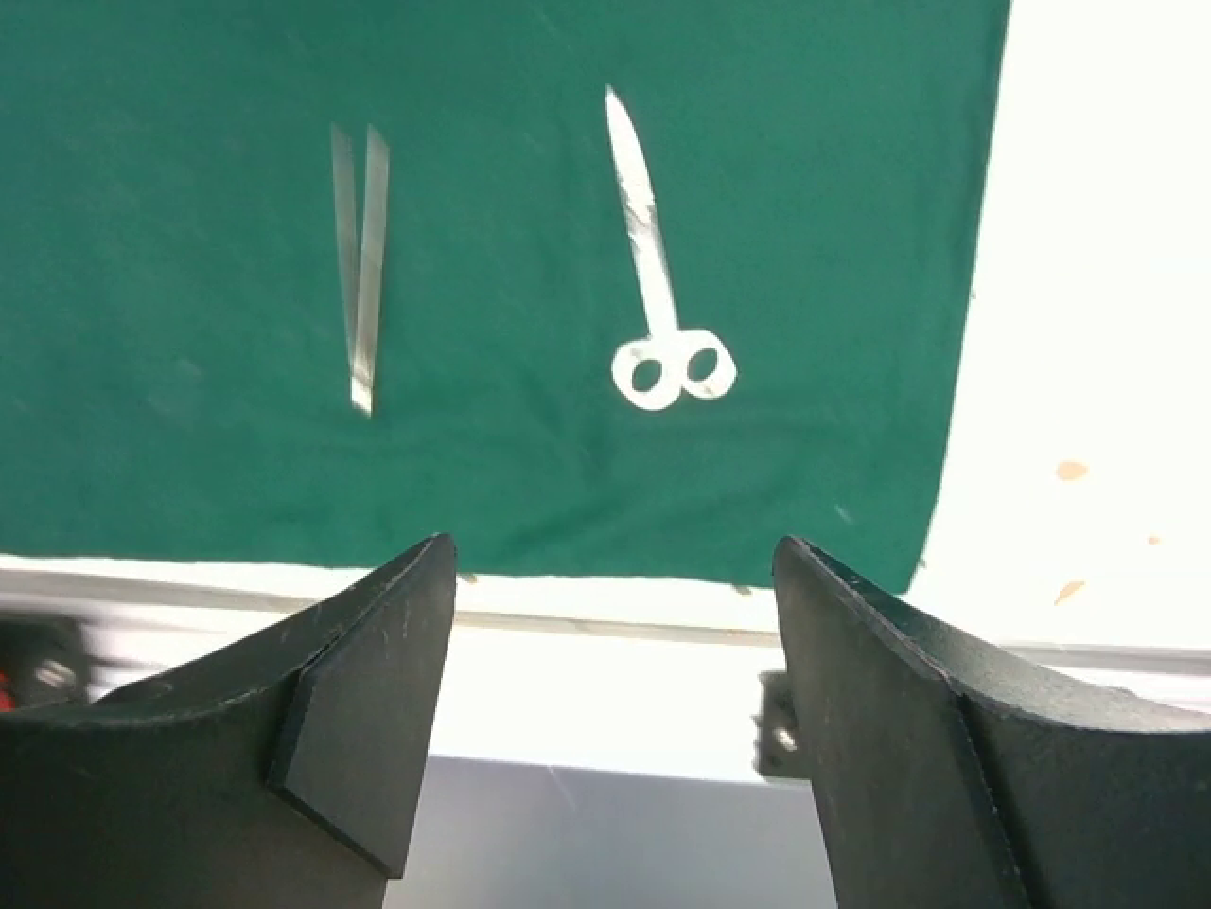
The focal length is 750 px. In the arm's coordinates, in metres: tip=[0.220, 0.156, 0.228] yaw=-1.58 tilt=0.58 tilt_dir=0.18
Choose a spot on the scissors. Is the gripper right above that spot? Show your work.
Scissors: at (670, 345)
Where the gripper would land: (674, 368)
Gap right in the image ~ -0.002 m
Gap up in the image ~ 0.011 m
Image right, in the arm's axes = (cos(yaw), sin(yaw)) = (cos(-1.58), sin(-1.58)) = (-0.009, -1.000)
Image up, in the arm's axes = (-sin(yaw), cos(yaw)) = (1.000, -0.009)
Move = gap right * image right + gap up * image up = -0.002 * (-0.009, -1.000) + 0.011 * (1.000, -0.009) = (0.011, 0.002) m
Goal = tip + move = (0.220, 0.156) + (0.011, 0.002) = (0.231, 0.158) m
Length of the move = sqrt(0.011**2 + 0.002**2) = 0.011 m
Lined up (within 0.02 m)? 0.011 < 0.02, so yes
